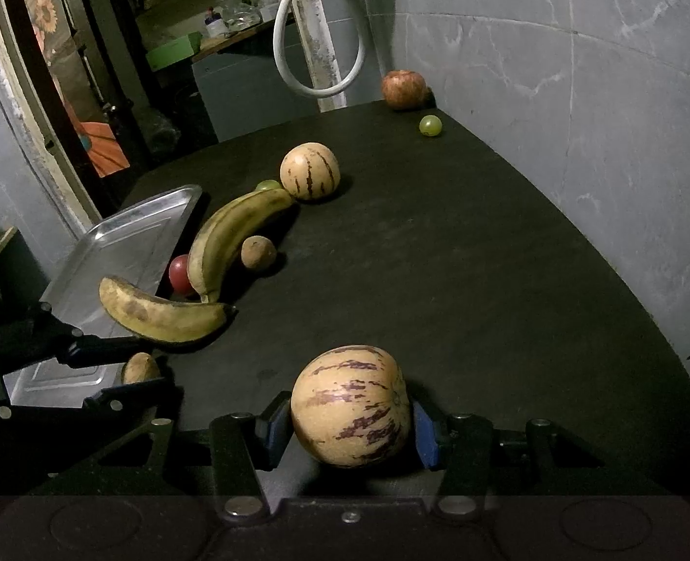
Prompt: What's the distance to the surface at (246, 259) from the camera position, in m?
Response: 0.251 m

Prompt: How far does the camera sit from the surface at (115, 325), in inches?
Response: 10.5 in

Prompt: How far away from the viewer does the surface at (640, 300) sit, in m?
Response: 0.180 m

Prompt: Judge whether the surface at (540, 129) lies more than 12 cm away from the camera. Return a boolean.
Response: true

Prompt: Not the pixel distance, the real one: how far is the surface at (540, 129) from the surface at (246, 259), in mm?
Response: 253 mm

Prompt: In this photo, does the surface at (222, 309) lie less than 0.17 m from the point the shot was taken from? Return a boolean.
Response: false

